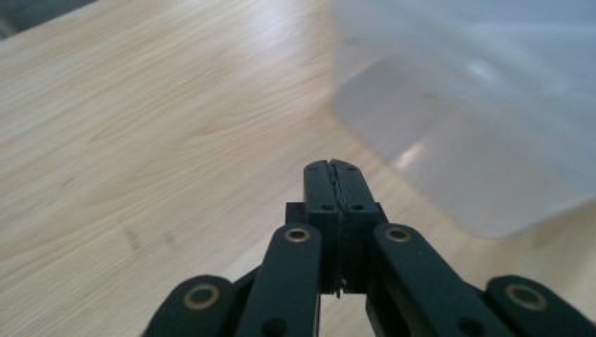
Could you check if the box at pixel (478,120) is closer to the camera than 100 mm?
no

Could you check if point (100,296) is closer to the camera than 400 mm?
yes

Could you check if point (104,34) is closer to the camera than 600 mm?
yes

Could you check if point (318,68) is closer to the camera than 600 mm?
yes

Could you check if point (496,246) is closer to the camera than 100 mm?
no

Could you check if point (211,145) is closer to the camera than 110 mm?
no

